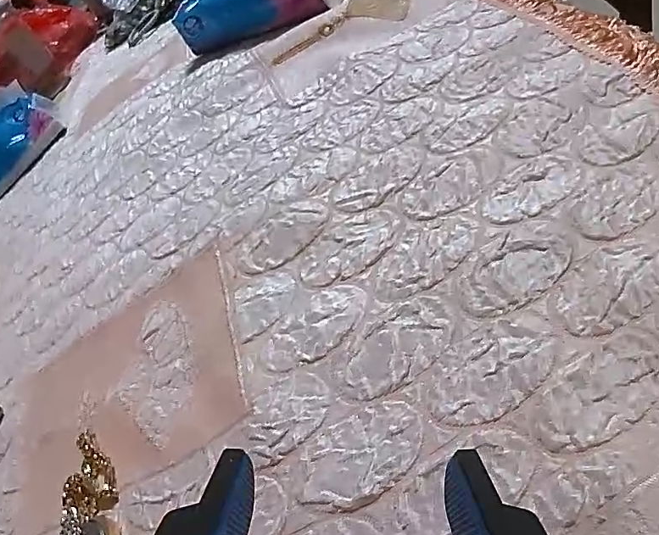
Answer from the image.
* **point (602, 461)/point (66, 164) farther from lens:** point (66, 164)
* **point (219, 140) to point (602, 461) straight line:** 26 cm
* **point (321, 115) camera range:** 27 cm
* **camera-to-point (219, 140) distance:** 30 cm
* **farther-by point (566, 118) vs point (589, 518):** 9 cm
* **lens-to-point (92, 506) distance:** 18 cm
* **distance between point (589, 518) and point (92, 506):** 18 cm
